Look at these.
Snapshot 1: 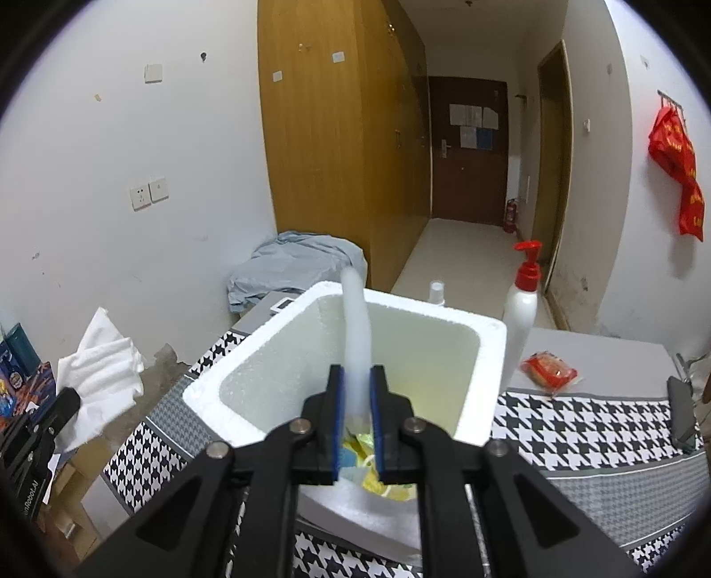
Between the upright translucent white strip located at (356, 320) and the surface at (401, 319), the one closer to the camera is the upright translucent white strip located at (356, 320).
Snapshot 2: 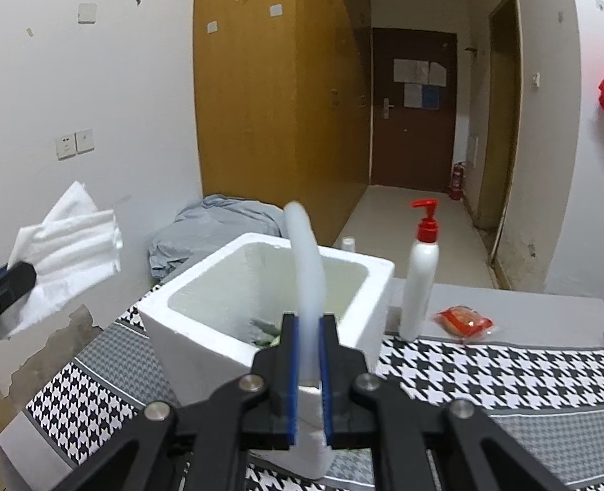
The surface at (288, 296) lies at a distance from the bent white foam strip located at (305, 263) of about 0.2m.
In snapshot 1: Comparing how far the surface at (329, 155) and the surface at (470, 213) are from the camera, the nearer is the surface at (329, 155).
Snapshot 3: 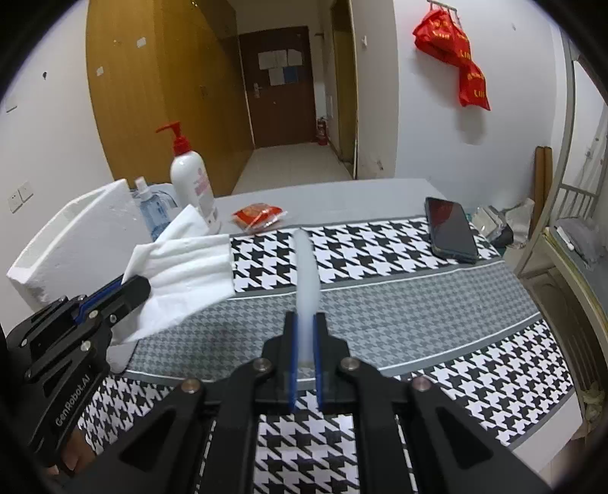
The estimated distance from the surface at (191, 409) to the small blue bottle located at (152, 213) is 0.4m.
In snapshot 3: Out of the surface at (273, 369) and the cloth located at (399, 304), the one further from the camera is the cloth located at (399, 304).
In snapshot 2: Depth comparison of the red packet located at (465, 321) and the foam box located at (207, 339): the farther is the red packet.
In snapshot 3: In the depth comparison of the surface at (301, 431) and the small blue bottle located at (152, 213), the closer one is the surface at (301, 431).
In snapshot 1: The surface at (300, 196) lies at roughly 1.4m from the camera.
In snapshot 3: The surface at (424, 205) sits 0.4m from the camera.
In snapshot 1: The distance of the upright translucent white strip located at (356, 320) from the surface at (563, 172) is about 2.6m.
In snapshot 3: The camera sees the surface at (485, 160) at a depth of 1.1m.
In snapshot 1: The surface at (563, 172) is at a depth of 1.7m.
